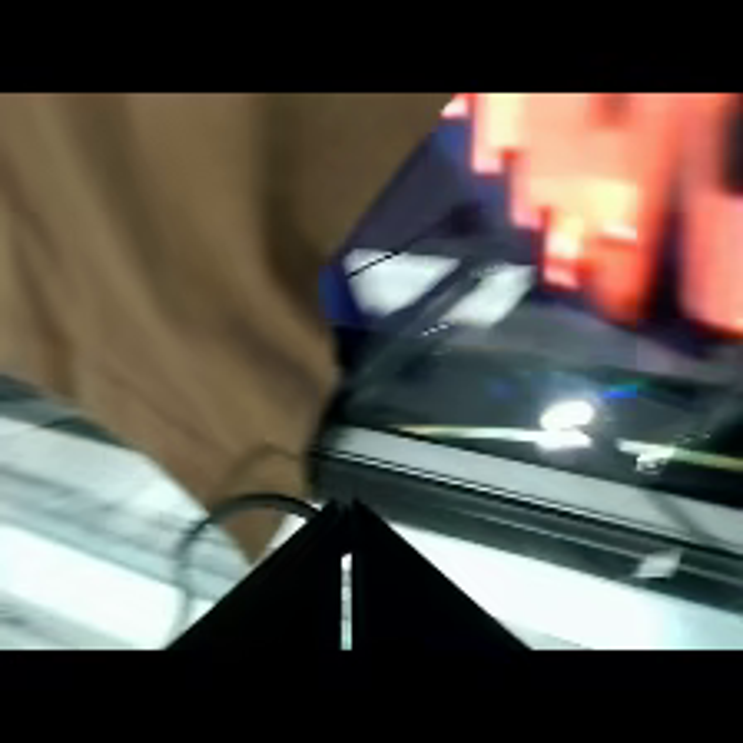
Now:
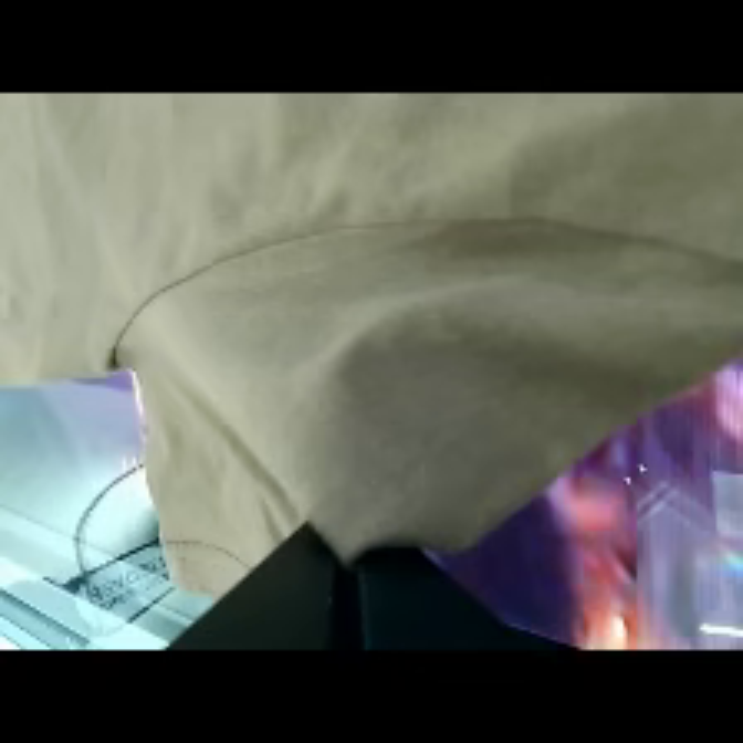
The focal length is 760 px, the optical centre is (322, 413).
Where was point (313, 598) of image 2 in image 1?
on the gripper
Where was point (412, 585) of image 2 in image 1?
on the gripper
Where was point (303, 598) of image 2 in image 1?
on the gripper
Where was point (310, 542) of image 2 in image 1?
on the gripper
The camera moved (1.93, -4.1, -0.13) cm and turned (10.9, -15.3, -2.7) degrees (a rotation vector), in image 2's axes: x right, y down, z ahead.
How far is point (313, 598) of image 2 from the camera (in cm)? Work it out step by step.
Same point in image 1: it moves with the camera, so can't triangulate
Depth ≈ 11.6 cm
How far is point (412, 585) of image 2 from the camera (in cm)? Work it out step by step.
Same point in image 1: it moves with the camera, so can't triangulate
Depth ≈ 12.1 cm
